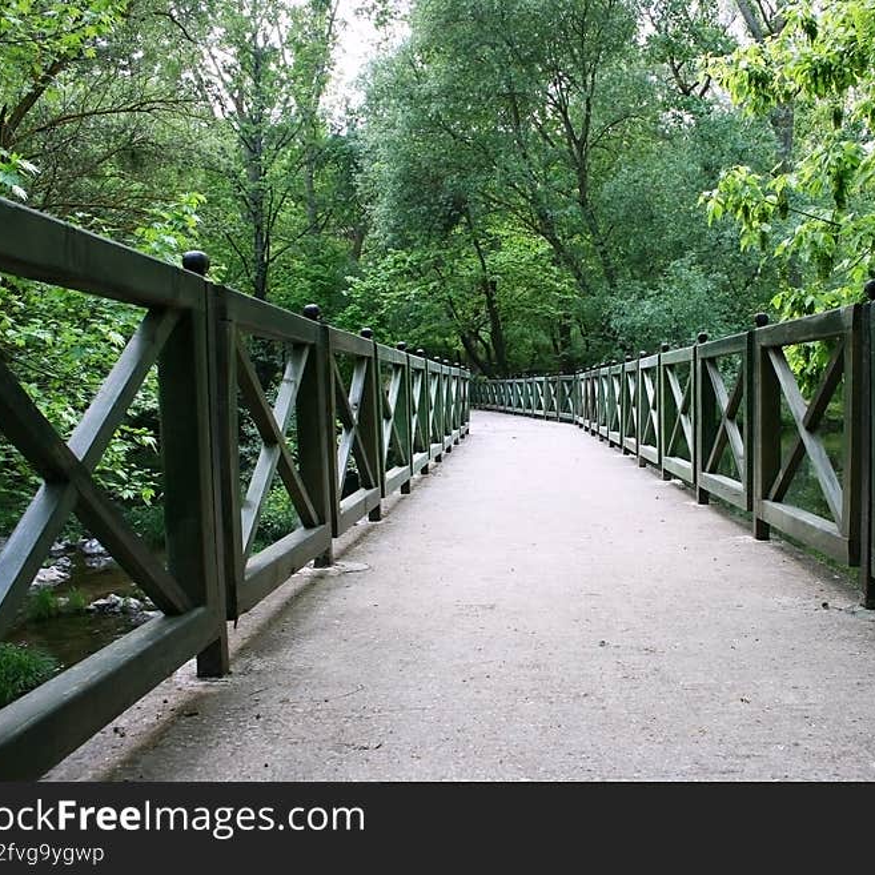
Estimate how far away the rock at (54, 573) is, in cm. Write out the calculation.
Opposite edges: (32, 581), (70, 574)
Physical size ≈ 33.5 cm
Size in the image = sqrt((70 - 32)^2 + (581 - 574)^2) = 39 px
Focal length ≈ 890 px
Depth = focal length * physical size / size in the image = 890 * 33.5 / 39 = 764.5 cm
